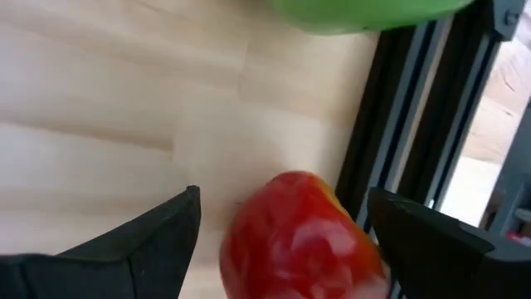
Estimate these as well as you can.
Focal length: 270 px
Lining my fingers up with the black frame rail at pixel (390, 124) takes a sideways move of 51 millimetres right.
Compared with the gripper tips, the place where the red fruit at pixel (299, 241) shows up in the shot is lower.
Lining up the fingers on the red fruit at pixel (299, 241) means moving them 1 millimetre right and 3 millimetres down.
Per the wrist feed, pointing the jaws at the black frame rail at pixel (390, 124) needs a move up.
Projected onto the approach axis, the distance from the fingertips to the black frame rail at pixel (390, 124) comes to 30 millimetres.
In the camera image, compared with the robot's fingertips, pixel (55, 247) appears lower.
